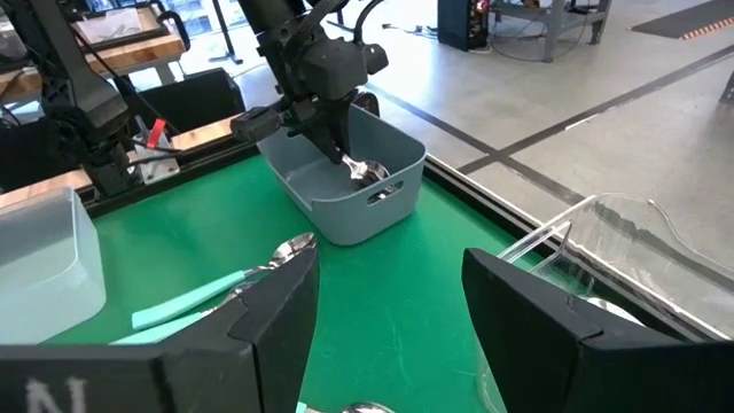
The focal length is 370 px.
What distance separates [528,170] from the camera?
183.2cm

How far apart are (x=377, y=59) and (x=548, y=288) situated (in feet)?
1.22

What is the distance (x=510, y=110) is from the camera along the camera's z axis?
2321mm

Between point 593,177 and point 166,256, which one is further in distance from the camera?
point 593,177

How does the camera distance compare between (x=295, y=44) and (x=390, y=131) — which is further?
(x=390, y=131)

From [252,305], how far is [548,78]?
9.872 ft

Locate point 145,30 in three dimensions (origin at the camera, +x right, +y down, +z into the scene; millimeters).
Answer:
(-854, -669, 1429)

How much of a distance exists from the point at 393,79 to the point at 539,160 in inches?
57.78

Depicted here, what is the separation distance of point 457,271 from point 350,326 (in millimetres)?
118

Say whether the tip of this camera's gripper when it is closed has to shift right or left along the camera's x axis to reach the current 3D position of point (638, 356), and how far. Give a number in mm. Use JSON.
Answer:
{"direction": "right", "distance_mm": 27}

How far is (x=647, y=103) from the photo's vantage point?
219.3 cm

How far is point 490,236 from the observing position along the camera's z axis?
0.40 metres

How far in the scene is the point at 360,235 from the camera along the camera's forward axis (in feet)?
1.34

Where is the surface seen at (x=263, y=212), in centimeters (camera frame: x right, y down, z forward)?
(-13.2, 1.3, 48.1)

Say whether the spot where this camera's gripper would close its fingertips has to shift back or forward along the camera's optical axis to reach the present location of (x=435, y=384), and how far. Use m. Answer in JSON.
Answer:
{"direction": "forward", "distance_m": 0.178}

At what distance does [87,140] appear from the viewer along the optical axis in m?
0.46

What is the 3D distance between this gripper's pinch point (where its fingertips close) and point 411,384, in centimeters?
22.1

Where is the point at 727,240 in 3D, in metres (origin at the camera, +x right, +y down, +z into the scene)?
(1.356, 0.141, 1.378)

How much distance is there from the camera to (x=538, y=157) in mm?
1907

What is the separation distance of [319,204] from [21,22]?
37.6 cm

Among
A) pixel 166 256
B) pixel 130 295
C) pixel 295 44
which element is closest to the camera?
pixel 295 44

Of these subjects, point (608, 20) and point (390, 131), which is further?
point (608, 20)

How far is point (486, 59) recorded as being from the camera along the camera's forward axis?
9.988 ft

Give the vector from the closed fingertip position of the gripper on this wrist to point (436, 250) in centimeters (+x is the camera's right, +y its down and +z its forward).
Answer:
(6.5, 3.2, 28.6)

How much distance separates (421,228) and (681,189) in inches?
69.85

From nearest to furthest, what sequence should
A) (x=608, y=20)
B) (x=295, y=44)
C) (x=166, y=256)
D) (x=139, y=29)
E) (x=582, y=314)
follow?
(x=582, y=314) < (x=295, y=44) < (x=166, y=256) < (x=139, y=29) < (x=608, y=20)

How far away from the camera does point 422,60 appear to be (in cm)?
317.8
